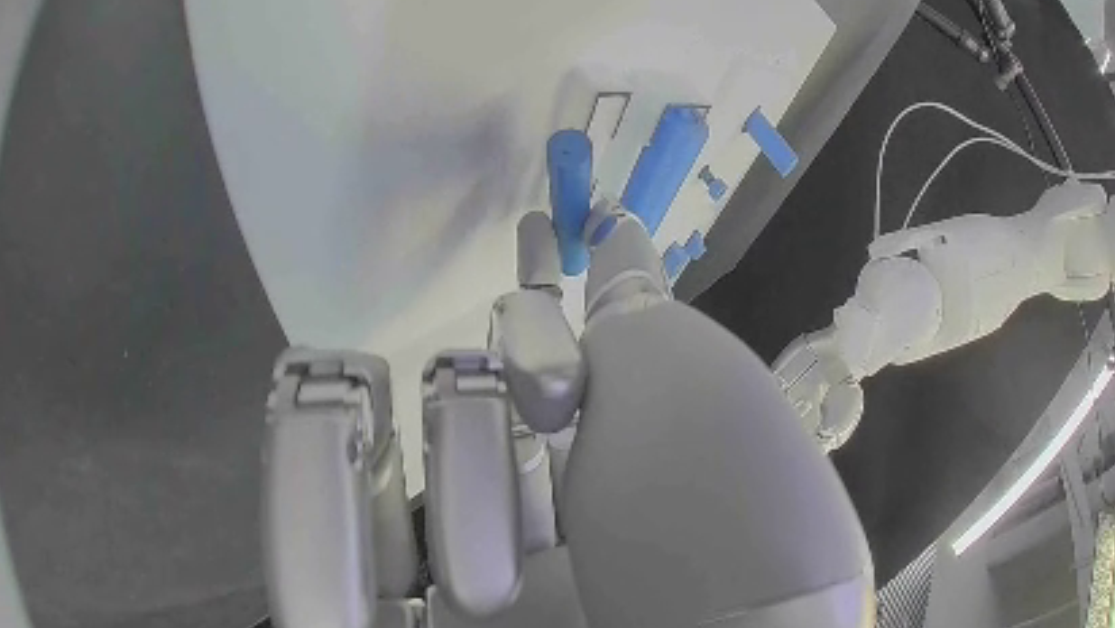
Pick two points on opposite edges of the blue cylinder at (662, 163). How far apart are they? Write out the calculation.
Physical size ≈ 2.2 cm
Edge pixels: (641, 152), (686, 176)
Size in pixels = √((686 - 641)² + (176 - 152)²) = 51 px
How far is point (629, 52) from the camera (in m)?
0.126
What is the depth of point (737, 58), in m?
0.177
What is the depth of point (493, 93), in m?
0.101
